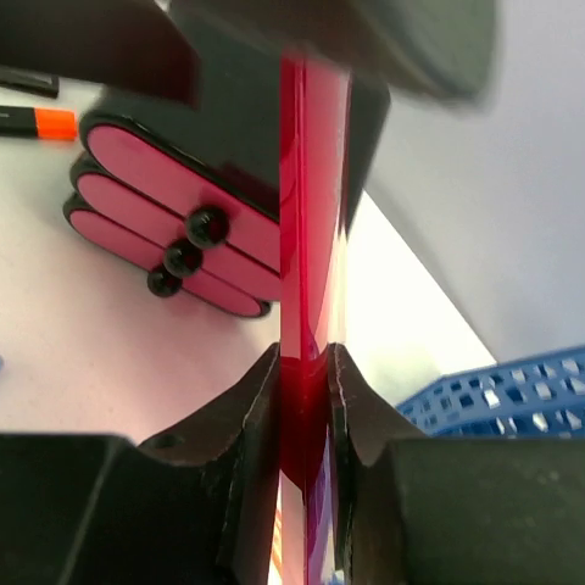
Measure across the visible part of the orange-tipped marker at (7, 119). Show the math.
Physical size ≈ 2.5 cm
Endpoints: (6, 135), (8, 106)
Size in the image = √((8 - 6)² + (135 - 106)²) = 29 px
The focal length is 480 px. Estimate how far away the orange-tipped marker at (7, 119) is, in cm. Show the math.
Distance = focal length · physical size / size in the image = 480 · 2.5 / 29 = 41.4 cm
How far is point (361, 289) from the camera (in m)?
0.577
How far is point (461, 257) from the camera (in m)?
0.622
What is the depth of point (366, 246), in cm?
60.1
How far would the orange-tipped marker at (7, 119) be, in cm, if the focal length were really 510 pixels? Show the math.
Distance = focal length · physical size / size in the image = 510 · 2.5 / 29 = 44.0 cm
